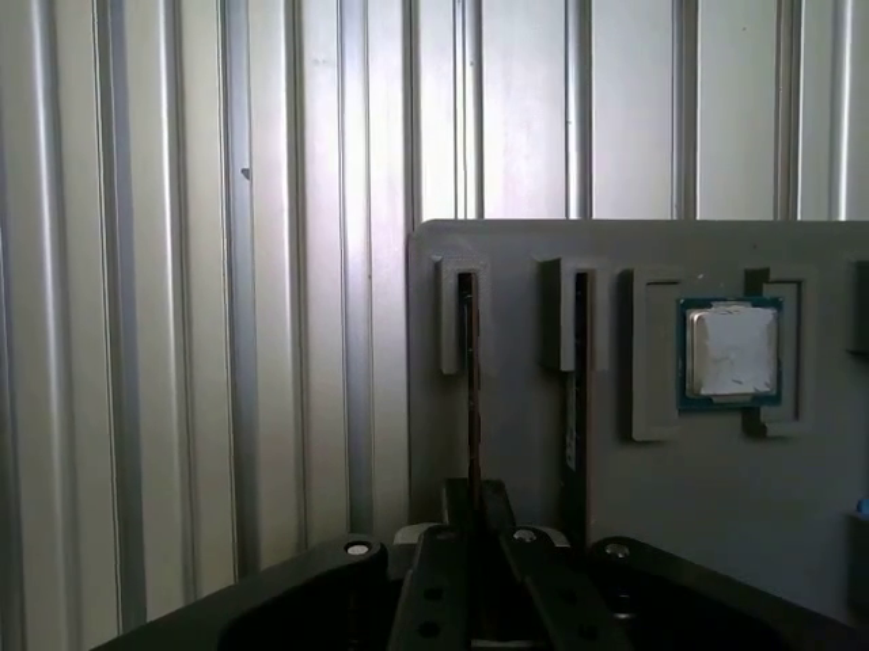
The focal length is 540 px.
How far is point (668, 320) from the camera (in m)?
0.18
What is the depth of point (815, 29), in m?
0.19
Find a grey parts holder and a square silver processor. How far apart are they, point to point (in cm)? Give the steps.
Grey parts holder: pixel (752, 507), depth ≈ 19.2 cm
Square silver processor: pixel (731, 356), depth ≈ 17.6 cm
Gap across the image ≈ 5.8 cm
Depth gap = 19.2 − 17.6 = 1.6 cm
Straight-line distance = √(gap across the image² + depth gap²) = √(5.8² + 1.6²) = 6.0 cm
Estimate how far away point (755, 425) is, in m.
0.18
